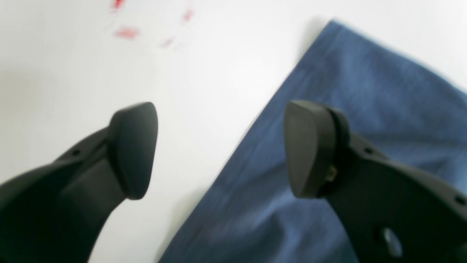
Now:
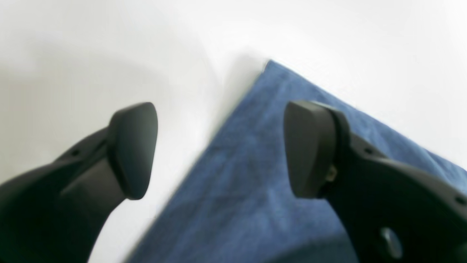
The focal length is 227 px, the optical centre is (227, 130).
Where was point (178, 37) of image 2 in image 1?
[278, 21]
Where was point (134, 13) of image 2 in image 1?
[257, 9]
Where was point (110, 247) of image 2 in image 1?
[245, 121]
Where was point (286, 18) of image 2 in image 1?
[343, 7]
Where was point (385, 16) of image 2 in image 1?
[423, 1]
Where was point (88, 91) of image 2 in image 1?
[236, 47]
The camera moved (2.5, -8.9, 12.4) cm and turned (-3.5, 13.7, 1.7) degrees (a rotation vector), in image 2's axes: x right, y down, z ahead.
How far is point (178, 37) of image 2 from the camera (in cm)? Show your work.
In image 1: (278, 21)
Lens distortion: small
Without the rotation = (278, 21) rotated by (3.5, -13.7, -1.7) degrees = (220, 5)
Shift in x = 220 - 178 = 42 px
Pixels from centre = 220 - 227 = -7 px
Depth = (focal length × move right - pixels from centre × move ahead) / shift = (227 × 2.5 - (-7) × 12.4) / 42 = (567.5 - (-86.8)) / 42 = 654.3 / 42 = 15.6 cm
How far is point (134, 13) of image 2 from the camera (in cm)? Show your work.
In image 1: (257, 9)
Lens distortion: small
Without the rotation = (257, 9) rotated by (3.5, -13.7, -1.7) degrees = (199, -9)
Shift in x = 199 - 134 = 65 px
Pixels from centre = 199 - 227 = -28 px
Depth = (focal length × move right - pixels from centre × move ahead) / shift = (227 × 2.5 - (-28) × 12.4) / 65 = (567.5 - (-347.2)) / 65 = 914.7 / 65 = 14.1 cm
